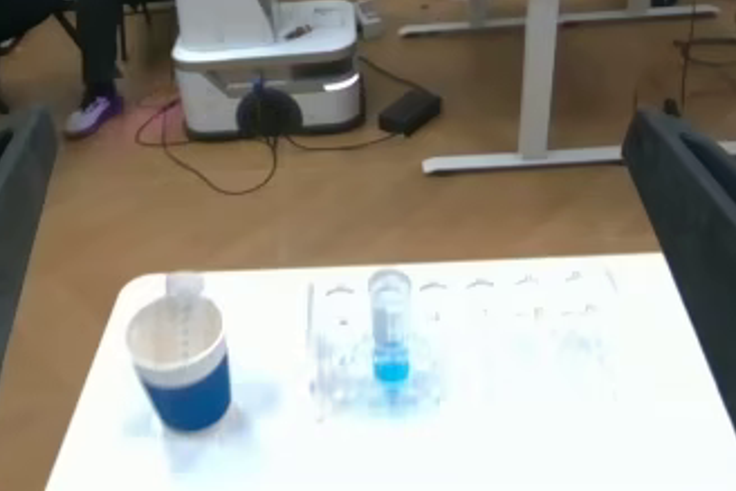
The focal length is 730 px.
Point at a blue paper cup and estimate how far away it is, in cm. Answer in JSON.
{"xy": [173, 330], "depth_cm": 54.1}
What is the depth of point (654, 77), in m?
2.356
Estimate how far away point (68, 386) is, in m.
1.535
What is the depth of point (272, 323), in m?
0.648
